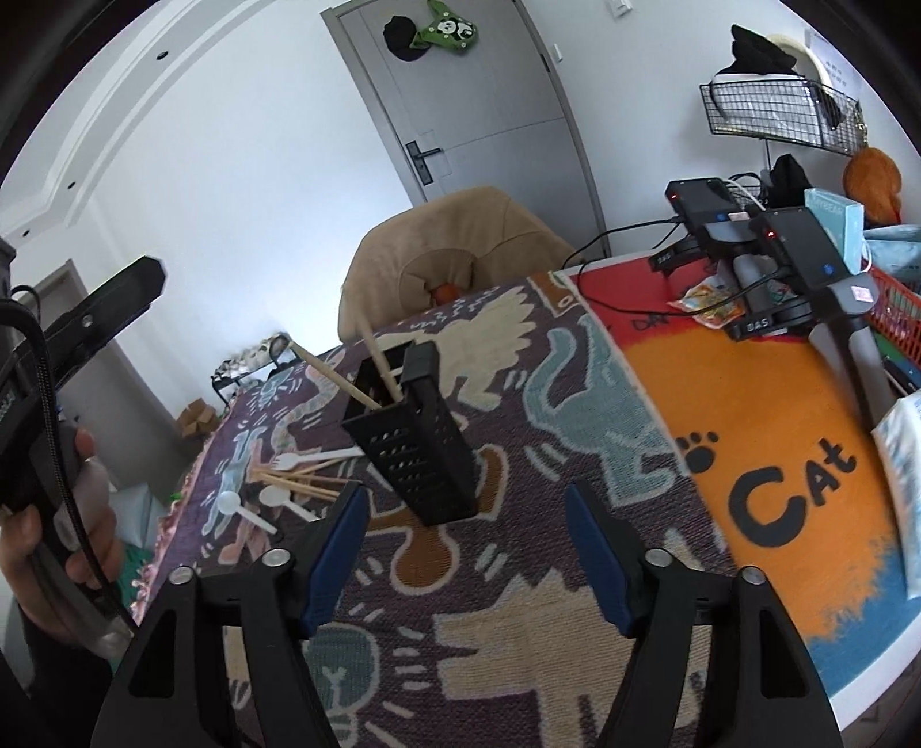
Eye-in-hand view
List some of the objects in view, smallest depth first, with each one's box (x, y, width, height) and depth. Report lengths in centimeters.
- black utensil holder: [342, 341, 136, 185], 21.3 cm
- white plastic spoon: [259, 485, 60, 37], 35.5 cm
- white plastic spoon: [216, 491, 61, 44], 37.5 cm
- brown chair: [338, 187, 235, 155], 66.7 cm
- cardboard box: [177, 399, 43, 39], 215.7 cm

